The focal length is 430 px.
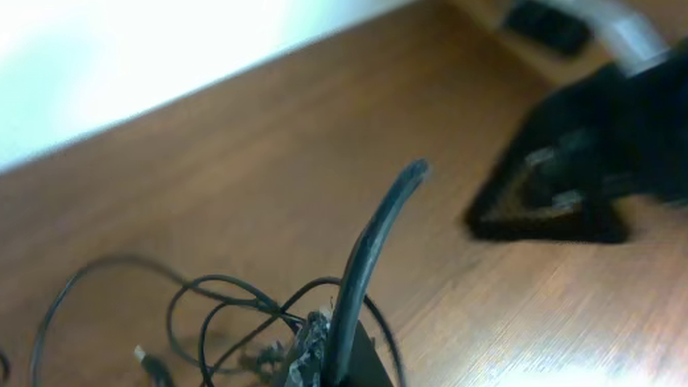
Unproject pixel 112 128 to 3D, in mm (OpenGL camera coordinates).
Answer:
(-288, 81, -528)

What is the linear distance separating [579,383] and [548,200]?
418 mm

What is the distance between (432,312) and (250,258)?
8.66 inches

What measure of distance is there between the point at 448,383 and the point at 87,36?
51.9 cm

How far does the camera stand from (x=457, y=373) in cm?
47.4

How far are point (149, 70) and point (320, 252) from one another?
0.299 metres

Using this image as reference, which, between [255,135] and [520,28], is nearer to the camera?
[520,28]

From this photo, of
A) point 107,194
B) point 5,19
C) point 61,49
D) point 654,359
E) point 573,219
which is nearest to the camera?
point 573,219

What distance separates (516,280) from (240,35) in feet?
1.594

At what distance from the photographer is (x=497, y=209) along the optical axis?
21.6 centimetres

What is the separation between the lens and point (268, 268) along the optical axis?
0.483 metres

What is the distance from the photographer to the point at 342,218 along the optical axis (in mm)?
540

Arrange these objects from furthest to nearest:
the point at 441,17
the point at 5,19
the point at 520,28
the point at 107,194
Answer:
the point at 441,17 > the point at 107,194 > the point at 5,19 > the point at 520,28

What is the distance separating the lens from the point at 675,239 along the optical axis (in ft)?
2.171

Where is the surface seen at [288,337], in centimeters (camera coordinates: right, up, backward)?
(-5.8, -15.1, -45.1)

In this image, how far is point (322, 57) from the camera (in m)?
0.684

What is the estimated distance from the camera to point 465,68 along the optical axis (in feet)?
2.481

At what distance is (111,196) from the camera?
48.3 centimetres

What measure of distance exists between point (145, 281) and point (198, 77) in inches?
11.11

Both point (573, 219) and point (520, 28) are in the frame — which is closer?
point (573, 219)

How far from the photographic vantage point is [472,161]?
0.643 meters

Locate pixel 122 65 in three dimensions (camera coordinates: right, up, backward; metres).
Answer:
(-0.250, 0.144, -0.476)

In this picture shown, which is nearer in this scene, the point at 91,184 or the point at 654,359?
the point at 91,184
